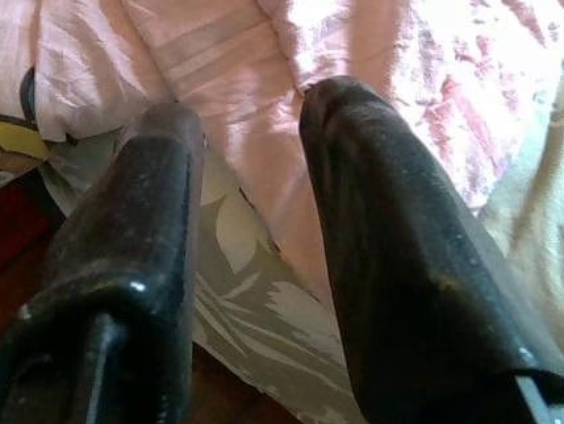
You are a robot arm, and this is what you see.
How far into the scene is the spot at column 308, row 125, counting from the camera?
Depth: 10.0 cm.

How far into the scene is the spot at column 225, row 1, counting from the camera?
Depth: 24.3 cm.

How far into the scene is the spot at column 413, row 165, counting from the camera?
Depth: 7.0 cm.

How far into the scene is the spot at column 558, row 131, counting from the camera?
Depth: 27.8 cm.

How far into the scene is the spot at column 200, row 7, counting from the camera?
Depth: 24.6 cm.

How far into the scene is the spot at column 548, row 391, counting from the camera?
Depth: 7.3 cm.

